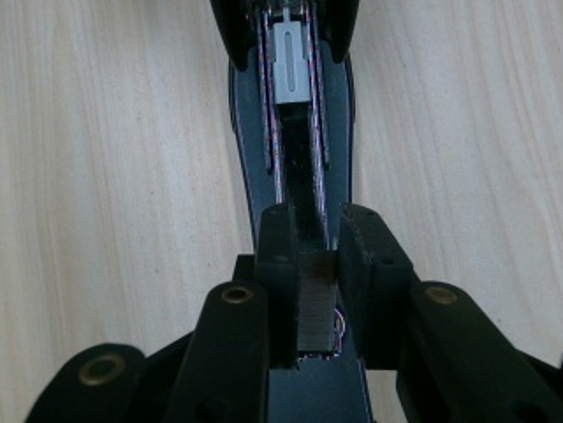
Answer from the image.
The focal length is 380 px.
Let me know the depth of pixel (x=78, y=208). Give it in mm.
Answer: Looks like 175 millimeters.
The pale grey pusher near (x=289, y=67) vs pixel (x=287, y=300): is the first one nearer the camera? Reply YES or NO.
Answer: NO
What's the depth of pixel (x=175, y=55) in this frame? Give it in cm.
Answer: About 17.7 centimeters.
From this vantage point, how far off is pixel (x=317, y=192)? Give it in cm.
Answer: Depth: 12.3 centimeters.
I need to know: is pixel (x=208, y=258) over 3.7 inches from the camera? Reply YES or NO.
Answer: YES
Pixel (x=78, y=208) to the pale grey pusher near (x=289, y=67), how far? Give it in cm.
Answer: That's roughly 11.6 centimeters.
